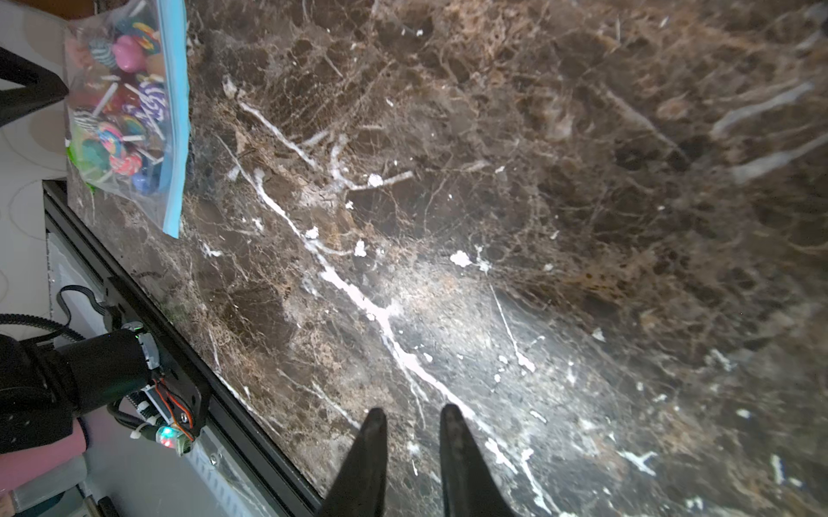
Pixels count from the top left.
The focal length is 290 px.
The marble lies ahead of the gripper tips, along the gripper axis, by 2.7 inches.
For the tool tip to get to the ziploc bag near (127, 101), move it 8.7 inches left, 3.5 inches up and 7.2 inches forward.
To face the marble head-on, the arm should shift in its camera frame up.
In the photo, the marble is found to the right of the gripper.
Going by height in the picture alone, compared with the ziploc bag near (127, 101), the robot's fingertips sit lower.
